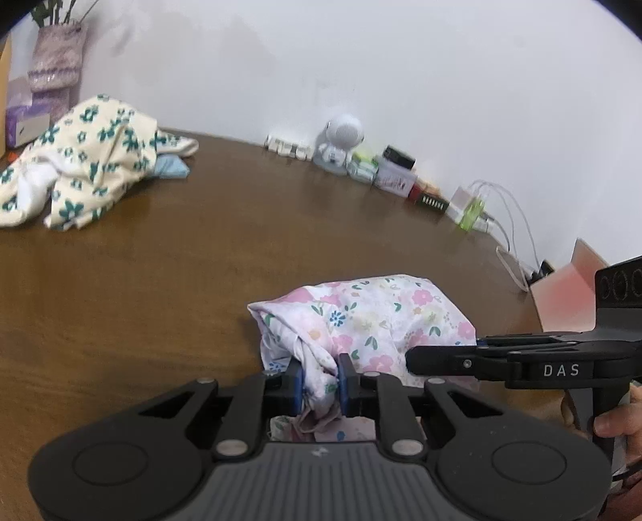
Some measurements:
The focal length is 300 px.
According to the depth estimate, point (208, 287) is 23.4 cm from the camera.
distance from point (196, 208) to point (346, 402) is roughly 29.7 cm
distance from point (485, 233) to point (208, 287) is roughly 82.6 cm
